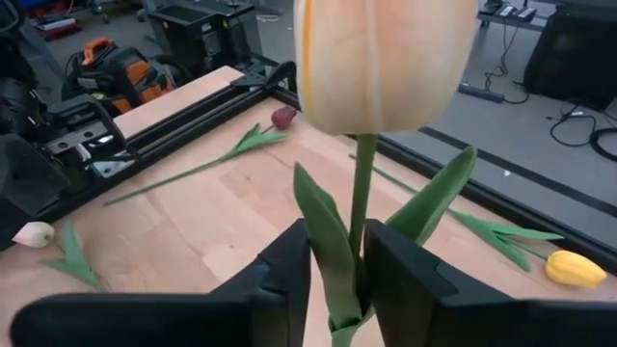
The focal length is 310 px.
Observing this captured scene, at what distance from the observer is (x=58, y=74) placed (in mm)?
2096

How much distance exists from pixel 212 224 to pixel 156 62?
1612mm

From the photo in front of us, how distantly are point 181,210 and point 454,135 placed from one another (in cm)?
176.0

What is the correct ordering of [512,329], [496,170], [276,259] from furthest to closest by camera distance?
[496,170] > [276,259] > [512,329]

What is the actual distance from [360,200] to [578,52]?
7.980ft

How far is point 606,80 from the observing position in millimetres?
1812

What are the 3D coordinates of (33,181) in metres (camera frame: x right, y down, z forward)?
(-0.213, 0.005, 0.237)

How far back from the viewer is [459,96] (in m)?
2.09

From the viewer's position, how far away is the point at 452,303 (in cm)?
5.5

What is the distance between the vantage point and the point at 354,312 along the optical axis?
10.8cm

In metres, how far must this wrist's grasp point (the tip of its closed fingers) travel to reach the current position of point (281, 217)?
0.32

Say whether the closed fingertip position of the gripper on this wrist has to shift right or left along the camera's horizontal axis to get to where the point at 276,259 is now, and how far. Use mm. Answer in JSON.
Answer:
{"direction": "left", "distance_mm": 18}

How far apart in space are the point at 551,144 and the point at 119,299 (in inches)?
86.39

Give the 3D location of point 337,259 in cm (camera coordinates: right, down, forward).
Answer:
(0.9, 2.6, 9.6)

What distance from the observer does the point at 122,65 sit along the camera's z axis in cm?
143.5

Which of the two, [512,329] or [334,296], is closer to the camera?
[512,329]

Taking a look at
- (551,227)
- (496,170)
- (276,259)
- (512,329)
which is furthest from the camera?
(496,170)

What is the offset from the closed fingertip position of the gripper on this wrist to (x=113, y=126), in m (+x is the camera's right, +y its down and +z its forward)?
(-0.183, -0.061, 0.162)

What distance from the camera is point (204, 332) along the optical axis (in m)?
0.04

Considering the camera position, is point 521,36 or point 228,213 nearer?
point 228,213

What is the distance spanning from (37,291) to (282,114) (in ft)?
1.36

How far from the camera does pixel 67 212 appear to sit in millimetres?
446

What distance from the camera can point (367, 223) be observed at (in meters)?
0.10

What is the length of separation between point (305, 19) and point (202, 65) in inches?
85.49

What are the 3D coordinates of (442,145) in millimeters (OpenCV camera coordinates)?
(763, -173, 1778)

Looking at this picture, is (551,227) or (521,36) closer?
(551,227)

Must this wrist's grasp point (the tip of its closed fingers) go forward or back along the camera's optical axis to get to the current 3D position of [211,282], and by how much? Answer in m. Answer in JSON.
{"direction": "forward", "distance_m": 0.255}
